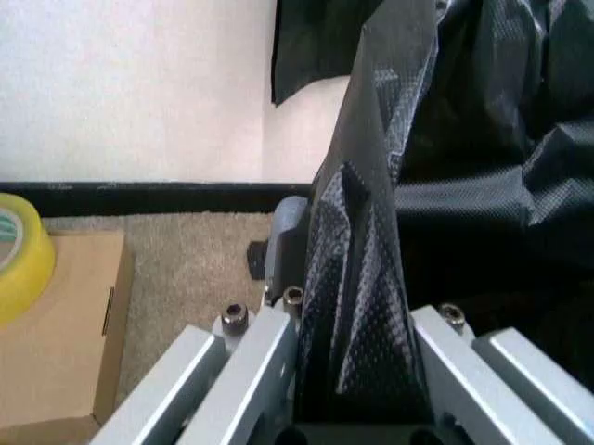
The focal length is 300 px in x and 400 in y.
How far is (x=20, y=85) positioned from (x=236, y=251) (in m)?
0.32

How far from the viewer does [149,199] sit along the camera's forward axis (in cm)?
50.0

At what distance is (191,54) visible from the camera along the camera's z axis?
0.39 meters

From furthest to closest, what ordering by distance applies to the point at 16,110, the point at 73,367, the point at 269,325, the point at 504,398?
the point at 16,110 > the point at 73,367 > the point at 269,325 > the point at 504,398

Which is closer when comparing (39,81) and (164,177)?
(39,81)

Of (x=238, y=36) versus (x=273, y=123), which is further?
(x=273, y=123)

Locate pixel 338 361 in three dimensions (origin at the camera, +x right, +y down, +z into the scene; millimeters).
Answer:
(11, 27, 79)

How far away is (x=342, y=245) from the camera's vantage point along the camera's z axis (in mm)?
84

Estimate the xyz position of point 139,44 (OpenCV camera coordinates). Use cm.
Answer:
(-19.2, -16.6, 36.7)

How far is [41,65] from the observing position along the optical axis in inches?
14.13

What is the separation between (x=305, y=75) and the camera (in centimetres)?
38.5

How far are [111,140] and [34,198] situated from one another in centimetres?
15.0

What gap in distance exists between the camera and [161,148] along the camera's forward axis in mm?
456

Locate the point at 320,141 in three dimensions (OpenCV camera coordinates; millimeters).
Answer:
(42, -105, 506)

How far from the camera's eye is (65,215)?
48.1cm

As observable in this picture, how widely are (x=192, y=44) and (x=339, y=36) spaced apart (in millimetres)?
187

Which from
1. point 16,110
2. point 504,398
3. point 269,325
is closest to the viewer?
point 504,398

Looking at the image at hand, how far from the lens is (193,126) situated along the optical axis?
1.460 feet

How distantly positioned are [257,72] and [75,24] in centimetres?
21.4

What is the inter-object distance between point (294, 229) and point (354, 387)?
2.65 inches

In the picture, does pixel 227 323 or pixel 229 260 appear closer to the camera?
pixel 227 323

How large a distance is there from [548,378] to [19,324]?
0.45 meters

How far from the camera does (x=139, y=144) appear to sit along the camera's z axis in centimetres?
44.4
